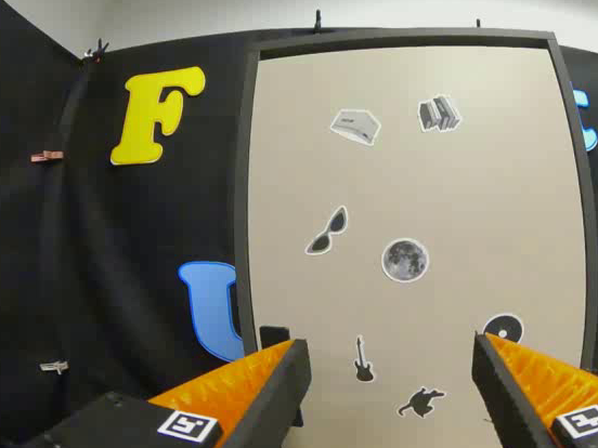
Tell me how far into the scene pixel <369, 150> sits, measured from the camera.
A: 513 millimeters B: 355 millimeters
B
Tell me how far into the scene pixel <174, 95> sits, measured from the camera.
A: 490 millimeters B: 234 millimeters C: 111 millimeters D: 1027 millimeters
D
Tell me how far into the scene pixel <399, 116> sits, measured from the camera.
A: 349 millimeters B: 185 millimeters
A
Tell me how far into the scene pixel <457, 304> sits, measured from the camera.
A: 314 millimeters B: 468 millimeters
A
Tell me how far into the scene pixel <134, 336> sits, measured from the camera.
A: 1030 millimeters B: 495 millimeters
A
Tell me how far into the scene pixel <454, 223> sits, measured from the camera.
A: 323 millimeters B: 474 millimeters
A
